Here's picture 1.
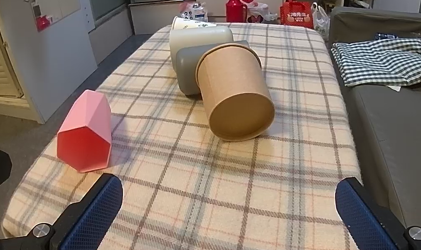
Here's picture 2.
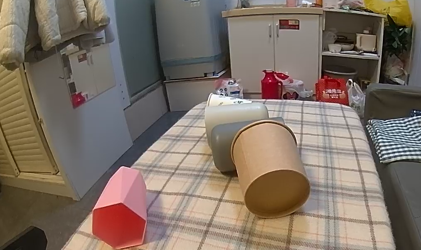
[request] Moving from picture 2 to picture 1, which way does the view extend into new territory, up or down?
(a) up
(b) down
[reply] b
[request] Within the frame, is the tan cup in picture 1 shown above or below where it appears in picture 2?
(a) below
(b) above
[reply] b
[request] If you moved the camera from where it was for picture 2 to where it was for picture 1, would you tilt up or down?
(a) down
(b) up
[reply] a
